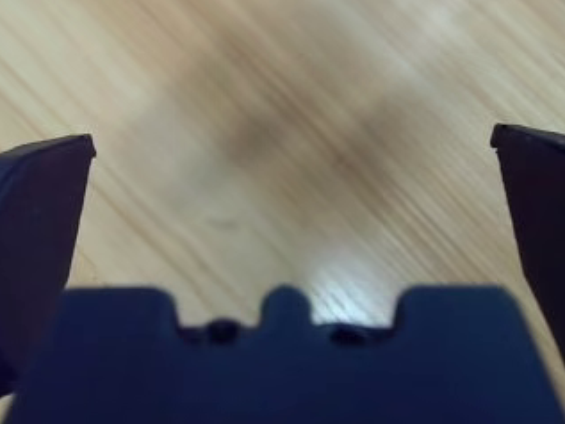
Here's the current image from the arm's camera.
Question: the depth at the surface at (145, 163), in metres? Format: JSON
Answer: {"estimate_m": 0.229}

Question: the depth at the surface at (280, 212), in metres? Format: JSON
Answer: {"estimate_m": 0.229}

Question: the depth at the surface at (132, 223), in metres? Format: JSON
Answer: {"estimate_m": 0.229}

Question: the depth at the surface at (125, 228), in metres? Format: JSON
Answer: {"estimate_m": 0.229}

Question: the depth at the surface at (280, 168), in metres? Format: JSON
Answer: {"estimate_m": 0.229}

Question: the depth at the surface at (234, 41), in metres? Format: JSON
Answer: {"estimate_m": 0.229}

